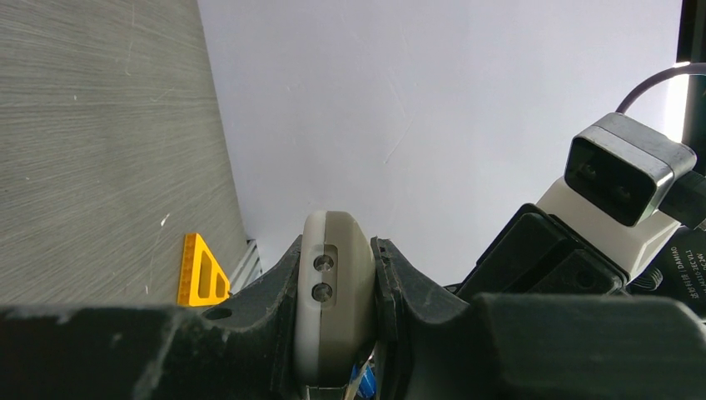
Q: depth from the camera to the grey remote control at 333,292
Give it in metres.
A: about 0.089m
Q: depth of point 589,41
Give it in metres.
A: about 0.713m
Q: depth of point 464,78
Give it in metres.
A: about 0.718m
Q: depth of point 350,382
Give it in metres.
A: about 0.085m
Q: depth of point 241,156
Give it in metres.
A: about 0.728m
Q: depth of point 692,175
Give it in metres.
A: about 0.149m
